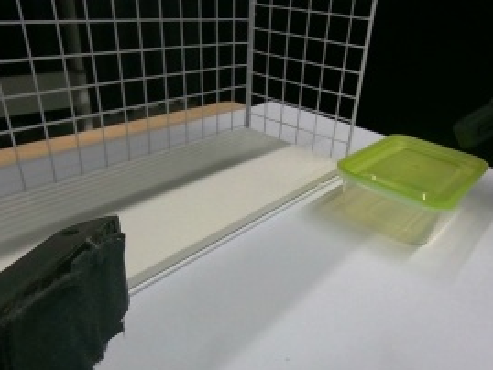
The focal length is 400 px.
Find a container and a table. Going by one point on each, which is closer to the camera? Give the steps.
Container: pixel (411, 169), depth ≈ 40.0 cm
Table: pixel (306, 350), depth ≈ 23.9 cm
Compare the depths: 23.9 < 40.0
Closer to the camera: table
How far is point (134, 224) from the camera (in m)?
0.312
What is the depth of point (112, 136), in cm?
46.7
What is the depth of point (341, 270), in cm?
31.2
